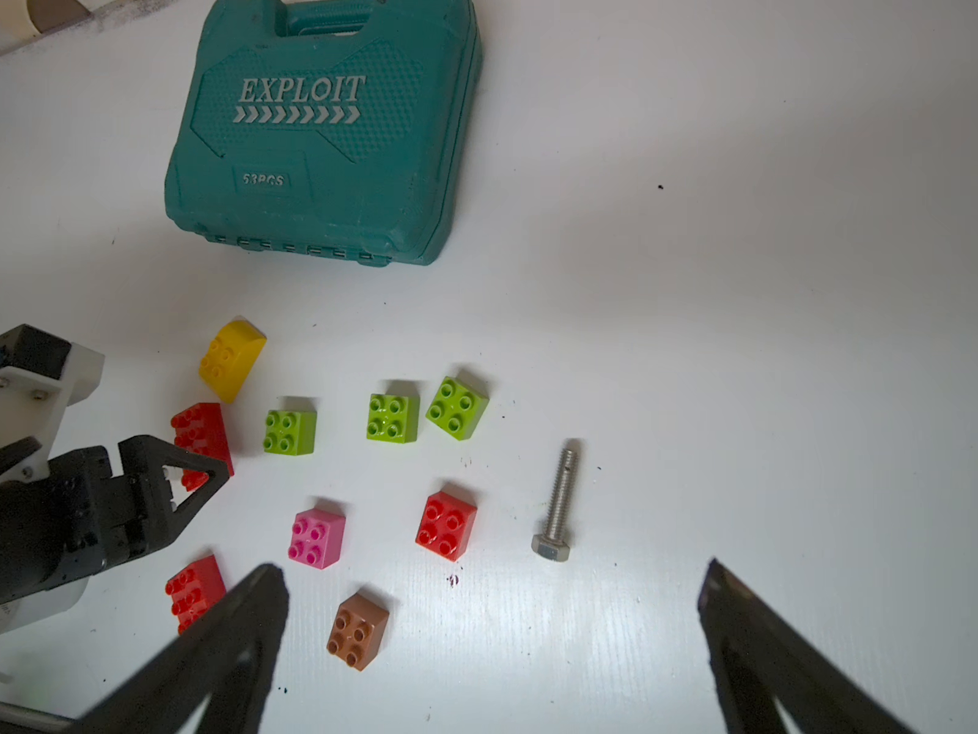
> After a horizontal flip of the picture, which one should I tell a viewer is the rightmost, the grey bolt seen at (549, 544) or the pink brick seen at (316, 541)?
the pink brick
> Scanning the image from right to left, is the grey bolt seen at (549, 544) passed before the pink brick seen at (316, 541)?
yes
